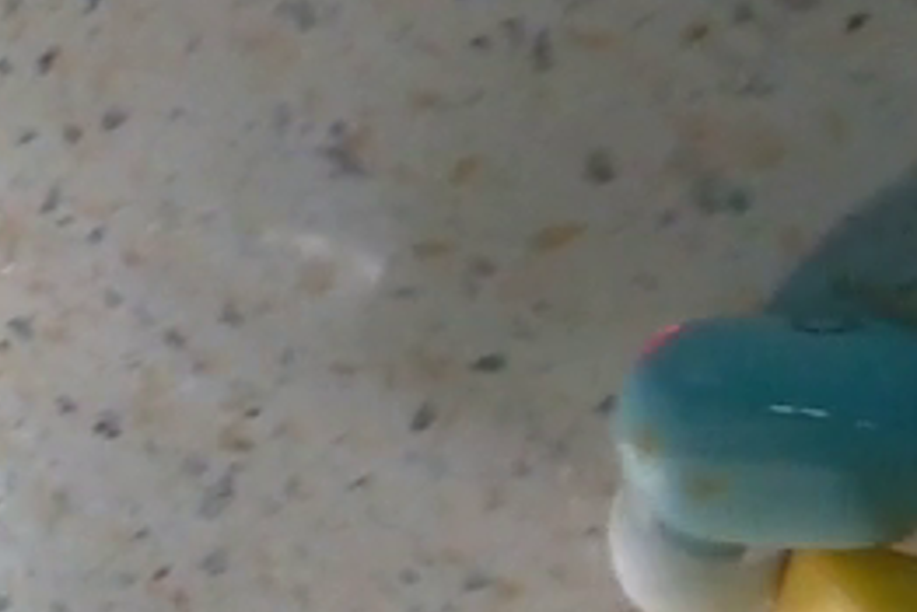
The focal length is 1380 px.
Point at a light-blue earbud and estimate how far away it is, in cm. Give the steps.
Pixel: (792, 431)
Opposite edges: (714, 321), (819, 546)
Size in pixels = √((819 − 714)² + (546 − 321)²) = 248 px
True size ≈ 1.6 cm
Distance from the camera = focal length × true size ÷ size in pixels = 1380 × 1.6 ÷ 248 = 8.9 cm
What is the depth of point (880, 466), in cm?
8.5
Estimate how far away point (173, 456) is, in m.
0.125
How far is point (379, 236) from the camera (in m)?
0.109
